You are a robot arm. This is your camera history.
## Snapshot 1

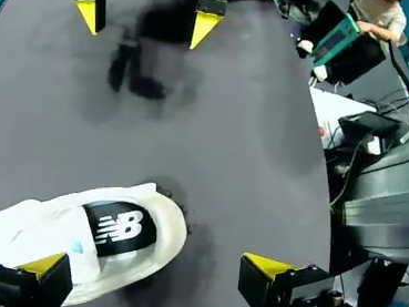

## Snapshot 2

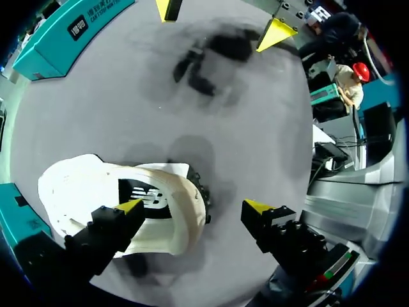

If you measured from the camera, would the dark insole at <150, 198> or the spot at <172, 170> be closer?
the dark insole at <150, 198>
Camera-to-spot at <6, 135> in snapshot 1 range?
23.3 centimeters
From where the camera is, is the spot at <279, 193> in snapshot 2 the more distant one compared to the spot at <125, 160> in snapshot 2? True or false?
true
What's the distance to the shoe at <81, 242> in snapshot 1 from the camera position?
16.9 centimeters
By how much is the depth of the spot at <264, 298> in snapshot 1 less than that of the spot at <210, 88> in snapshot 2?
13.7 centimeters
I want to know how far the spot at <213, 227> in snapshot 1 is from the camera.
29.0 centimeters
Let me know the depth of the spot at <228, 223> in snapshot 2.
20.5 centimeters
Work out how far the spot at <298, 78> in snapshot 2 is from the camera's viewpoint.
26.2 centimeters
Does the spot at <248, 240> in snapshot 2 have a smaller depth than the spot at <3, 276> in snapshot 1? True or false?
false
